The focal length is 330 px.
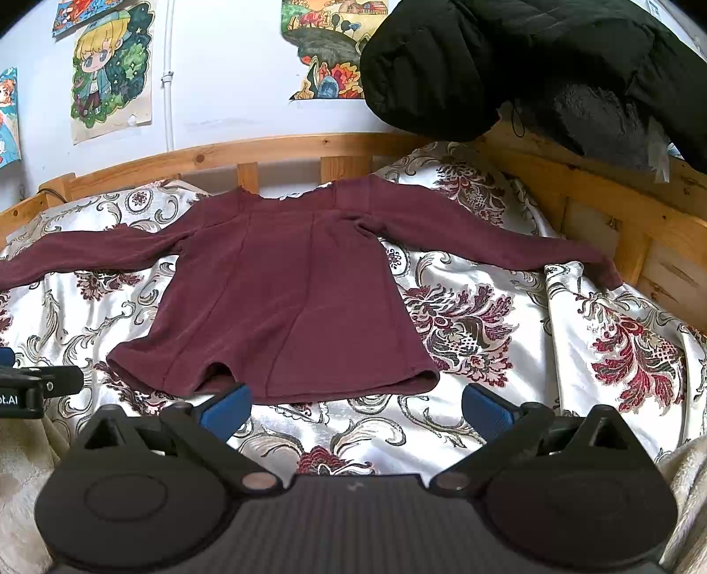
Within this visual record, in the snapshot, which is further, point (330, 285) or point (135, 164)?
point (135, 164)

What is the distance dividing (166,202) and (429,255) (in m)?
0.559

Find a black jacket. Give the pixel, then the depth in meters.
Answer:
[531,57], 0.322 meters

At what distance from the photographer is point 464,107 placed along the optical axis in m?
0.452

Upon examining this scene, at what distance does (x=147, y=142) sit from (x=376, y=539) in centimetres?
90.8

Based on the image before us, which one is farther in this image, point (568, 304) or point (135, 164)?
point (135, 164)

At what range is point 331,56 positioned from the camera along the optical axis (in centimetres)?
65.7

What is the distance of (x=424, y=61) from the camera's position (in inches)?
16.28

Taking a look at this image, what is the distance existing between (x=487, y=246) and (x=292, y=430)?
39.8 cm

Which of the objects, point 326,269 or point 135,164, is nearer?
point 326,269

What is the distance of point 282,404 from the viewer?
0.297m

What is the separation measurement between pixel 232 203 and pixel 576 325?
651mm

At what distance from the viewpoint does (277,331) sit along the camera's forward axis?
0.380 m

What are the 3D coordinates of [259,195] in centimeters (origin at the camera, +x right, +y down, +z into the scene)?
(-21.0, -20.9, 70.4)

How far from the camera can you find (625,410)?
195 mm

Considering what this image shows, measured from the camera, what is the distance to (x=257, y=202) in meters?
0.676

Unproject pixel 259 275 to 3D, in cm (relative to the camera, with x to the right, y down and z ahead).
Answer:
(-14.1, -1.9, 48.2)

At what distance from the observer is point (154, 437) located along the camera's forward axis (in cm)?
7.1
